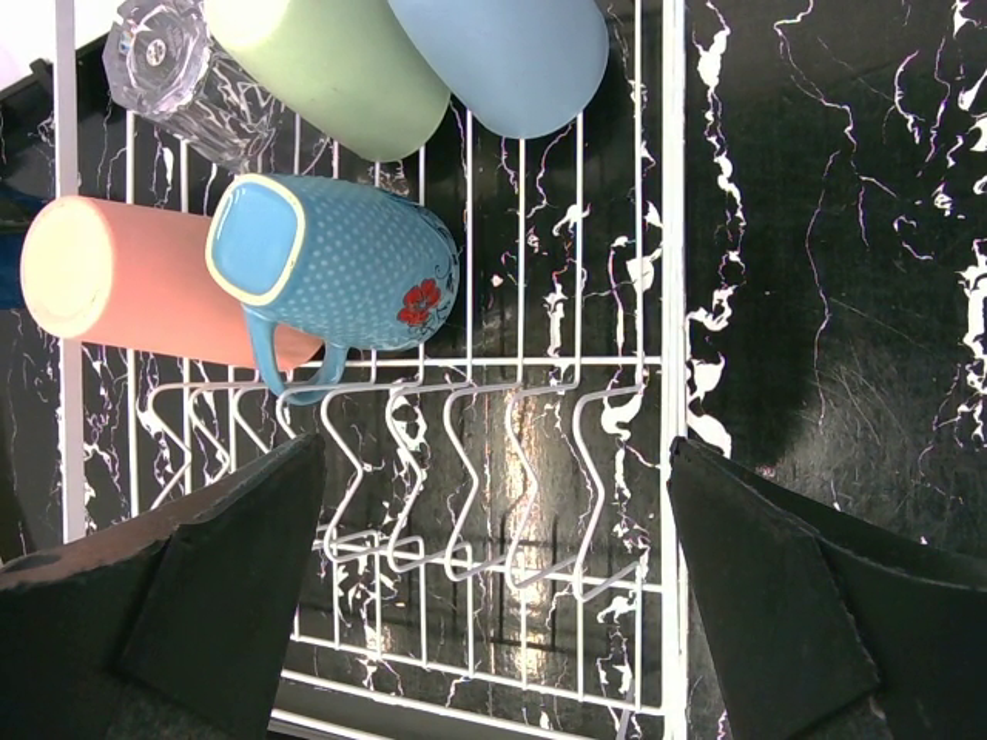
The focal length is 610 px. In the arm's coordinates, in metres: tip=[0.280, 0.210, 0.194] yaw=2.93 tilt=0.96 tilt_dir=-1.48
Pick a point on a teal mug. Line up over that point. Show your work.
Teal mug: pixel (347, 255)
Going straight down, the gripper lands at: (633, 420)
Error right in the picture ≈ -0.094 m
Error up in the picture ≈ 0.073 m
Picture right, in the arm's axes = (cos(yaw), sin(yaw)) = (cos(2.93), sin(2.93)) = (-0.978, 0.210)
Picture up, in the arm's axes = (-sin(yaw), cos(yaw)) = (-0.210, -0.978)
Move = error right × picture right + error up × picture up = -0.094 × (-0.978, 0.210) + 0.073 × (-0.210, -0.978) = (0.077, -0.091) m
Goal = tip + move = (0.280, 0.210) + (0.077, -0.091) = (0.357, 0.119) m
Distance to move = √(0.077² + (-0.091)²) = 0.119 m
Lined up before moving (within 0.02 m)? 0.119 ≥ 0.02, so no
